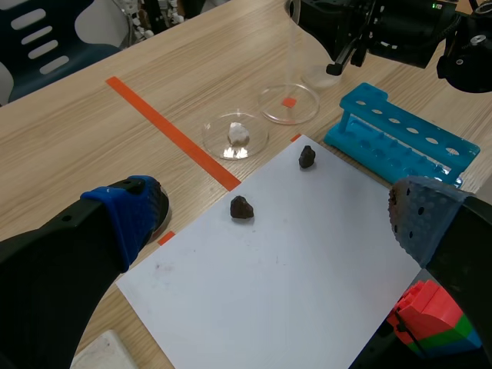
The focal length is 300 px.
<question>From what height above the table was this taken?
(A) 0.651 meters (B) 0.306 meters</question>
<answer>B</answer>
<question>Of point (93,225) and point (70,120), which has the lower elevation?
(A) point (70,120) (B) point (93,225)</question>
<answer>A</answer>
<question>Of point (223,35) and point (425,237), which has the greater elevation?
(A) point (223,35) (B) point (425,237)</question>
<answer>B</answer>
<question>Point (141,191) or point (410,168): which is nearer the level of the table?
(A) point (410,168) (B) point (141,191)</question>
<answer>A</answer>
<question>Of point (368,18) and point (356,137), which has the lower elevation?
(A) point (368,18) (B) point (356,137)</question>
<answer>B</answer>
